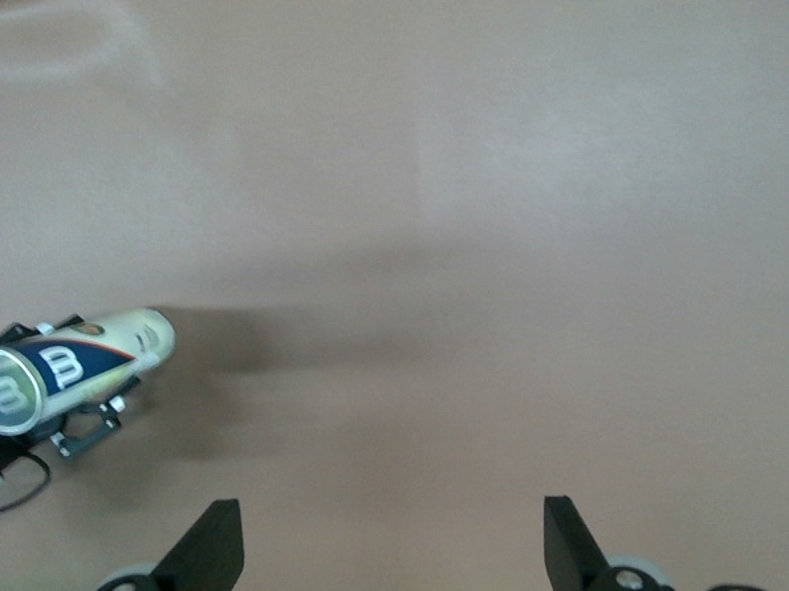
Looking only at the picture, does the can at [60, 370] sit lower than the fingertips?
no

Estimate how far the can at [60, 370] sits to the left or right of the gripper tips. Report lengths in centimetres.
31 centimetres to the left

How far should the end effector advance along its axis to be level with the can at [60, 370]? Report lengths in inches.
11 inches

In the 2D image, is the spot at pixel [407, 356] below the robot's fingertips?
no

